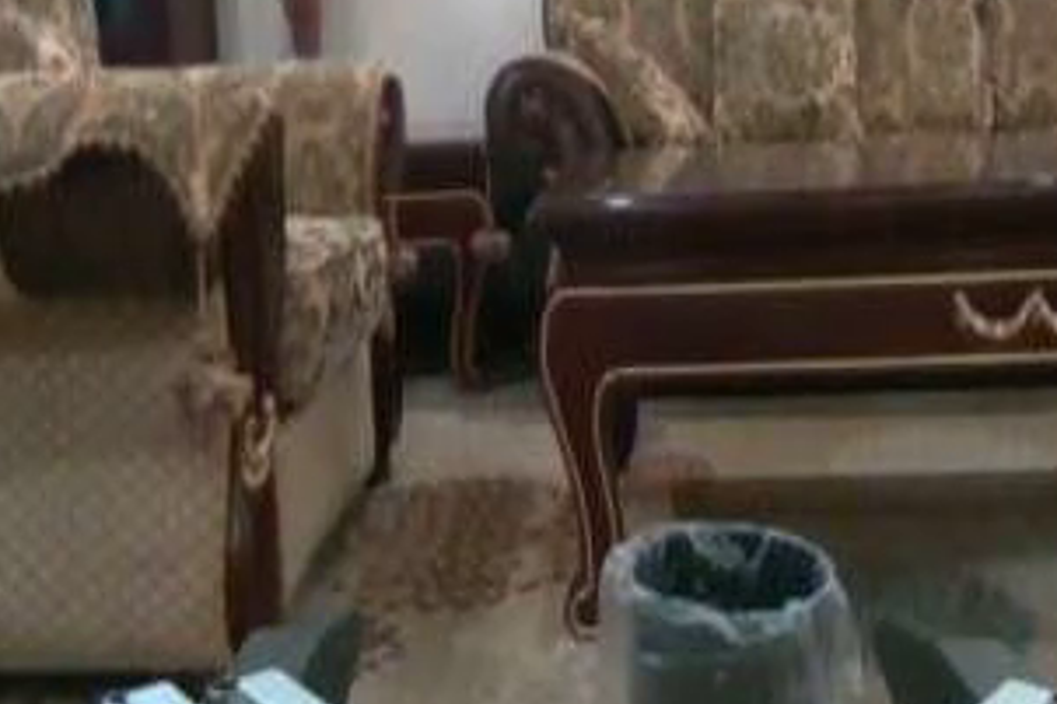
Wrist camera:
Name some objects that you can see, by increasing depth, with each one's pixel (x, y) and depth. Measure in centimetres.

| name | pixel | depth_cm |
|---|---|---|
| beige throw pillow | [652, 110] | 283.1 |
| dark wooden side table | [442, 201] | 285.2 |

